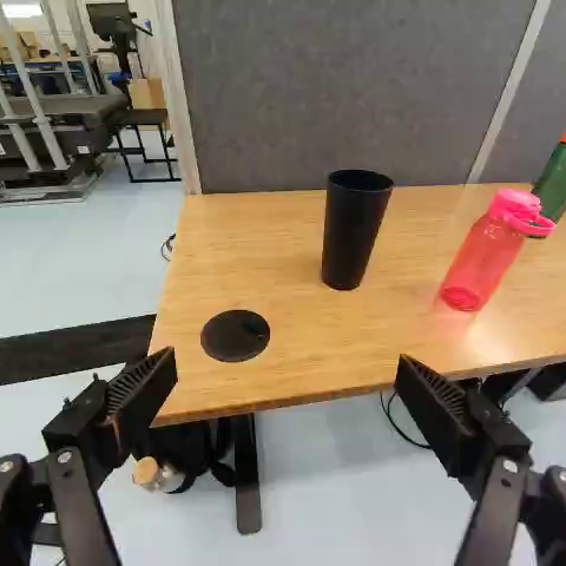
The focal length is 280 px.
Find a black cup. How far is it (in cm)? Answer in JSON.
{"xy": [357, 193], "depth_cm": 34.5}
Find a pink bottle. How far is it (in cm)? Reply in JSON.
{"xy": [488, 252], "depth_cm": 36.7}
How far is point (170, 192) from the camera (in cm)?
243.5
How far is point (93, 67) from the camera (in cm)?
395.1
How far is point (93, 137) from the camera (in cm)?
206.8
